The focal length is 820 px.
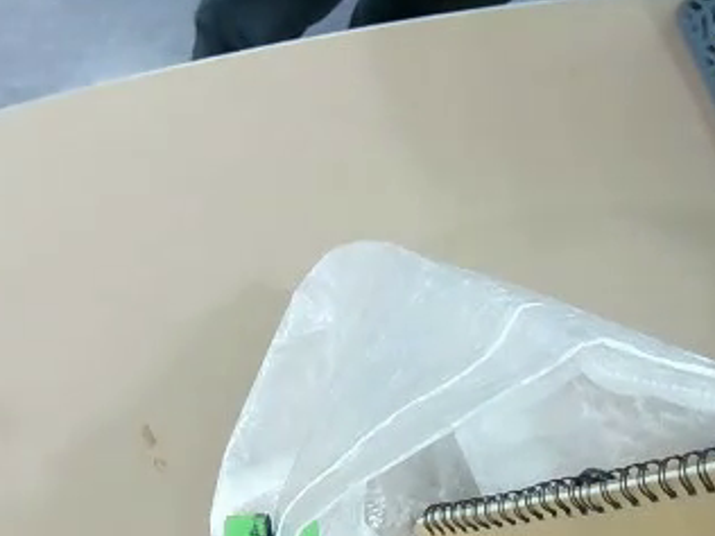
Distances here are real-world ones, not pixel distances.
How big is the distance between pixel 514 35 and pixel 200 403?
0.868ft

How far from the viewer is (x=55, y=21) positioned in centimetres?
133.0

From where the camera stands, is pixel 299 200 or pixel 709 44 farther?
pixel 709 44

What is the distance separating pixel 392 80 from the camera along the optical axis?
42.1 centimetres

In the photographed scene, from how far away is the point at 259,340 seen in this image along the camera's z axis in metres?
0.37

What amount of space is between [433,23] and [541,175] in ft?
0.33

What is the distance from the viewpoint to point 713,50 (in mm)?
446

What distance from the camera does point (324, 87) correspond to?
1.350 ft

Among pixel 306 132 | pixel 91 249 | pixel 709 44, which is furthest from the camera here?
pixel 709 44

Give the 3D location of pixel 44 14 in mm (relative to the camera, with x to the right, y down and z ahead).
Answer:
(-541, -456, 1328)

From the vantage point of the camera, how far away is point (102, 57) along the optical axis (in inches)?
52.42

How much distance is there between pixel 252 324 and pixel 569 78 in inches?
8.96

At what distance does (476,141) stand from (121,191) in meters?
0.18

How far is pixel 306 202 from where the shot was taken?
0.39m

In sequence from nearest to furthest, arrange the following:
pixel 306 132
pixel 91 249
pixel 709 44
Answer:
pixel 91 249
pixel 306 132
pixel 709 44

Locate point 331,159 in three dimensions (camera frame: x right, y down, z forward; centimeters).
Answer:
(-1.2, -5.4, 40.2)

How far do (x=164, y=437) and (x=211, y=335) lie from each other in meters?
0.05

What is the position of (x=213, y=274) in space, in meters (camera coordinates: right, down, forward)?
(-0.066, 0.003, 0.375)

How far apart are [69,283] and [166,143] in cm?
8.2

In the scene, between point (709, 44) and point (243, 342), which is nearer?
point (243, 342)

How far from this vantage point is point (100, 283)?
362mm

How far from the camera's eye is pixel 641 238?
43.5cm
